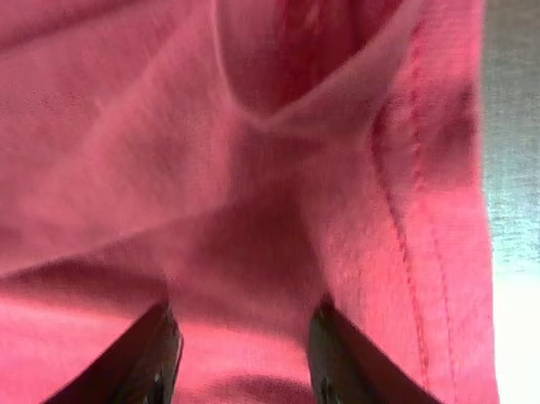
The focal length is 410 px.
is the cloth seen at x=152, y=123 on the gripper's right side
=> no
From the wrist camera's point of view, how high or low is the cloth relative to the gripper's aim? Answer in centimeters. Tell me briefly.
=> Estimate: 4.4 cm up.
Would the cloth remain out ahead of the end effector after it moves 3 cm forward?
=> no
